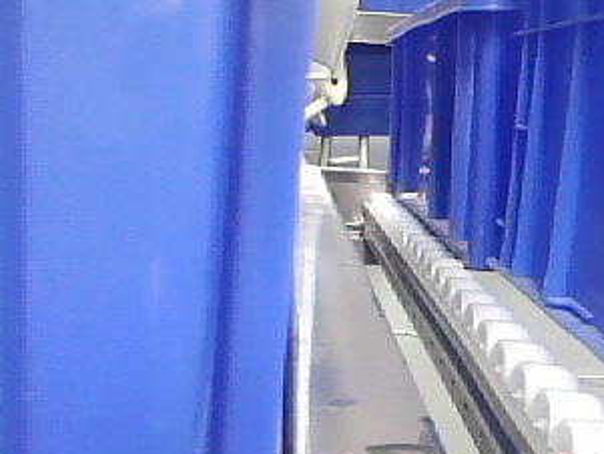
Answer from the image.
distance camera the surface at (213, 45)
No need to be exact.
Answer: 6 inches.
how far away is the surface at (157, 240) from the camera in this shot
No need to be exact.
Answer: 7 inches.
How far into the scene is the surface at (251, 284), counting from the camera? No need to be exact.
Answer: 7 inches.
